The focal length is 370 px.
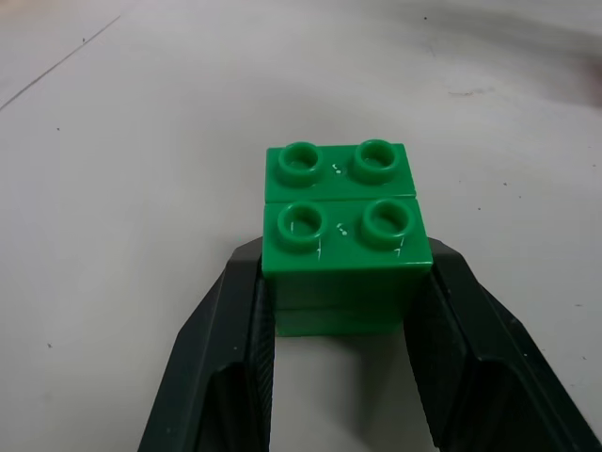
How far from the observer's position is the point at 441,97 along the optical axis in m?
0.150

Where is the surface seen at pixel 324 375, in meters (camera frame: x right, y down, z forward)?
(0.005, 0.034, 0.085)

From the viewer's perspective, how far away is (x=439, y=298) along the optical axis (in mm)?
70

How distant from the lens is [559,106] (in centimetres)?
14.3

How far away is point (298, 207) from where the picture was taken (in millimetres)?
75

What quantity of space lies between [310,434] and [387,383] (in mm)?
20

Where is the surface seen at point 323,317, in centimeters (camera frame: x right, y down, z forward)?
(0.5, 2.2, 9.0)

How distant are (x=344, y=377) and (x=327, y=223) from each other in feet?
0.119

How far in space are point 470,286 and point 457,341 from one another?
13mm

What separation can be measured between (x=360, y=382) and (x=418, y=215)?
40 mm

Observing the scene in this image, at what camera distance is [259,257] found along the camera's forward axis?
0.082m

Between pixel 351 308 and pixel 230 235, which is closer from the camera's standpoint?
pixel 351 308

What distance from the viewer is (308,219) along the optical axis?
77 mm

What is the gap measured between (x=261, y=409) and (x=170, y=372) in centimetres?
1.7

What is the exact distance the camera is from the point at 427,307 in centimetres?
7.5

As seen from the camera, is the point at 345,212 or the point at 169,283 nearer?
the point at 345,212

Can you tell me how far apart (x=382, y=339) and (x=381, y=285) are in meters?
0.019

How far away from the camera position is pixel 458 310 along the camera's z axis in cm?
6.5

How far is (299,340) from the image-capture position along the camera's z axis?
0.291ft

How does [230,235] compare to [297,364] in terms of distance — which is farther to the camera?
[230,235]

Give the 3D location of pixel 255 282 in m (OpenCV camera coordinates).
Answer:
(-0.009, 0.011, 0.074)
